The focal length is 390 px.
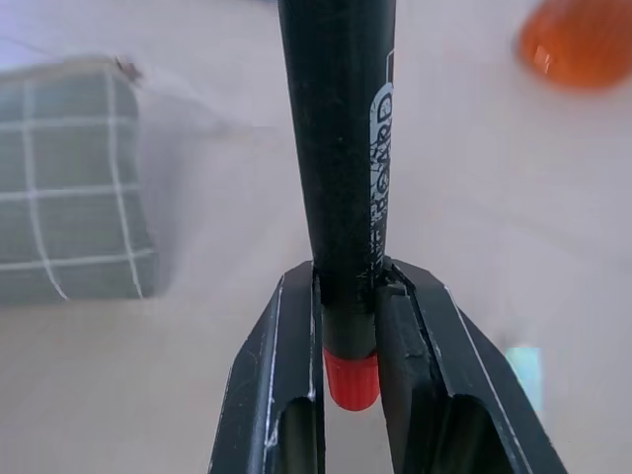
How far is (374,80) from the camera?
2.38 inches

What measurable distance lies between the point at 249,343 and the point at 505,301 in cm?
20.0

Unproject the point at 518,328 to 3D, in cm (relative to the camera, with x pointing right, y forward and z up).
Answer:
(11.5, 21.4, -5.1)

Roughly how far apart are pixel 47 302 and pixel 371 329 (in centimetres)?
19.8

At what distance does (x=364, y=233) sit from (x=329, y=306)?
2.1 cm

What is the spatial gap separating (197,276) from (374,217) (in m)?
0.171

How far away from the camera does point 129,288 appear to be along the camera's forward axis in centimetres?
21.7

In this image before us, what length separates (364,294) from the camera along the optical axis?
0.085m

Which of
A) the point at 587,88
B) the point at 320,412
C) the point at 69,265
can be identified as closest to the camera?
the point at 320,412

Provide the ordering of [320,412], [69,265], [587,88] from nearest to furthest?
1. [320,412]
2. [69,265]
3. [587,88]

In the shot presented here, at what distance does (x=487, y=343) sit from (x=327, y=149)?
0.041m

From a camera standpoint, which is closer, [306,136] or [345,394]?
[306,136]

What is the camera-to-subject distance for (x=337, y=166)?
6.6cm

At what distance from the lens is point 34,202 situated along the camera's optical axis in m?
0.201

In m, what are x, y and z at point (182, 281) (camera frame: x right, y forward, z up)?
(-0.074, 0.224, -0.026)

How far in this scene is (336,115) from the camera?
0.061m

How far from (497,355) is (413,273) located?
25mm

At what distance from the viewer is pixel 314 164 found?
0.067 metres

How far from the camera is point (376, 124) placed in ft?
0.210

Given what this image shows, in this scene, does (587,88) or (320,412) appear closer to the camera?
(320,412)

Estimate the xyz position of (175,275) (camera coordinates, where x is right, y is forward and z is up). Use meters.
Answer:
(-0.078, 0.225, -0.022)

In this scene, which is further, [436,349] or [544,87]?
[544,87]

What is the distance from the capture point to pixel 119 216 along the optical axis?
0.214 meters
